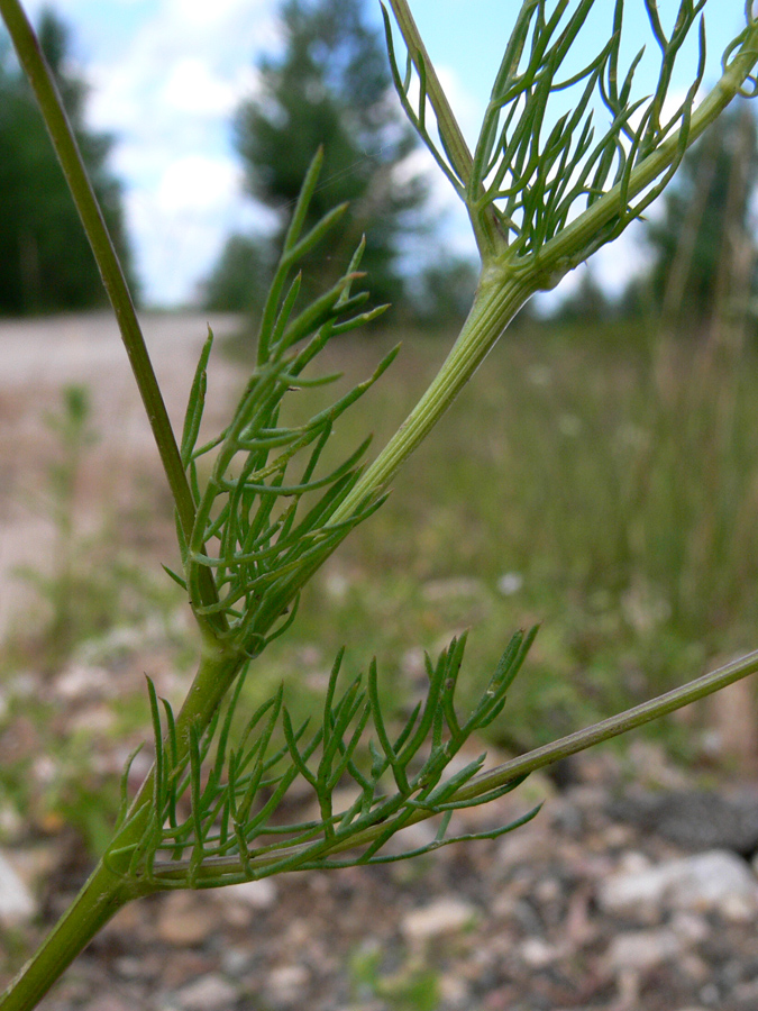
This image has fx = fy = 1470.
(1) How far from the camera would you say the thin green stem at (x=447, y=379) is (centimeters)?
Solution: 12.4 centimeters
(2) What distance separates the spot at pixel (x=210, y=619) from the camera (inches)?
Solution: 4.9 inches
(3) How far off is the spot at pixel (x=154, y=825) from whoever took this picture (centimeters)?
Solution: 12.4 centimeters
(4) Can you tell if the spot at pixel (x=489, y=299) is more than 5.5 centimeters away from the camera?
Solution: yep
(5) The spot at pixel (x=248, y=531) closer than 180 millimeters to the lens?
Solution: yep
